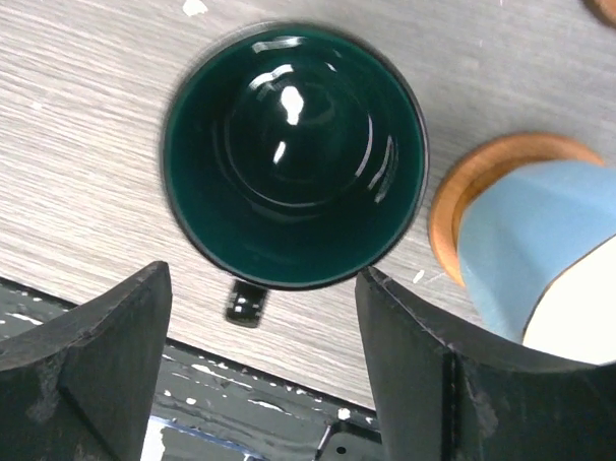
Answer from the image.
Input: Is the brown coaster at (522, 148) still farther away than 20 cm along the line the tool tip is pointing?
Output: no
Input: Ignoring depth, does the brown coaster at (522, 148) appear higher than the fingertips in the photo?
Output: Yes.
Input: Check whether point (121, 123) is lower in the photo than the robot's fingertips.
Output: No.
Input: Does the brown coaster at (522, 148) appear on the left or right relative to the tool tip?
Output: Right for the brown coaster at (522, 148).
